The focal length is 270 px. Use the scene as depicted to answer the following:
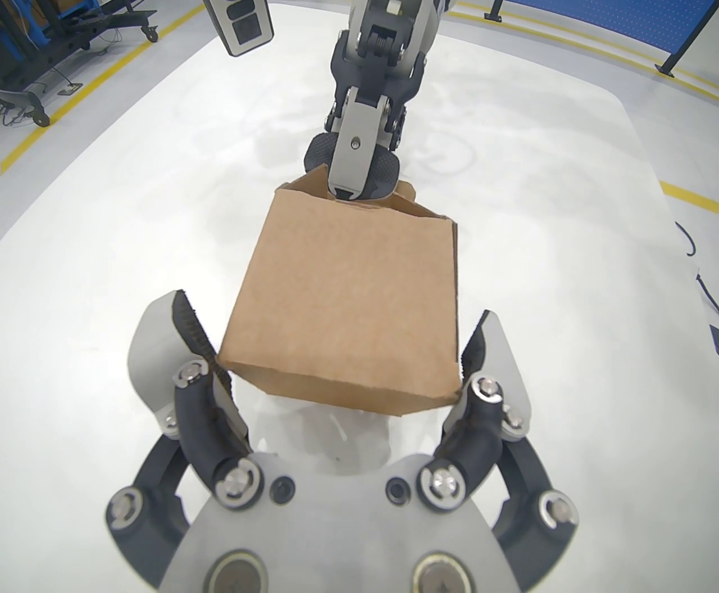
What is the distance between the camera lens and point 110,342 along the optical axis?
163mm

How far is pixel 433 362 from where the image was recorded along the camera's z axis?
3.57 inches

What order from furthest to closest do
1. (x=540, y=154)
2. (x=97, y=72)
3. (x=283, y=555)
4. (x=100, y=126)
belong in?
(x=97, y=72)
(x=100, y=126)
(x=540, y=154)
(x=283, y=555)

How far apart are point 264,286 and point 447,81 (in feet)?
1.28

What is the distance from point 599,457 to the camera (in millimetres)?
152

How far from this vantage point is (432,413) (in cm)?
15.8

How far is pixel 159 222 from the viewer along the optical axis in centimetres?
20.5

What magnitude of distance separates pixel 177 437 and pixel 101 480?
0.12 metres

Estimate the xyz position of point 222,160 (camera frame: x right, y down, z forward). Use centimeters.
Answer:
(-10.9, -12.7, 23.9)

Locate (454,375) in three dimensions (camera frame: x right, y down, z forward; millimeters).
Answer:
(37, 25, 89)

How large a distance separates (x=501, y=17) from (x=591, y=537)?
3.06 metres

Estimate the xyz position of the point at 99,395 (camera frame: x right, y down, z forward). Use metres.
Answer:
(-0.143, 0.055, 0.149)

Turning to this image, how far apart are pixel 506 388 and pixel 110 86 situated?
2.25 metres

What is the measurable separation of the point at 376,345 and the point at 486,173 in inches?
9.94

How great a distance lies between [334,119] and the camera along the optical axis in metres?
0.18

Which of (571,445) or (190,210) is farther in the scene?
(190,210)

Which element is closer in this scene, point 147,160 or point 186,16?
point 147,160

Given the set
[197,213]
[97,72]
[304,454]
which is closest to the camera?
[304,454]

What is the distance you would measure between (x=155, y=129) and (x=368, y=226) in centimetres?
27.5

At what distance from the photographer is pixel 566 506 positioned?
0.199 ft

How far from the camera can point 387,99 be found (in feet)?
0.46

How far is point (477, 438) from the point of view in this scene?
2.71 inches
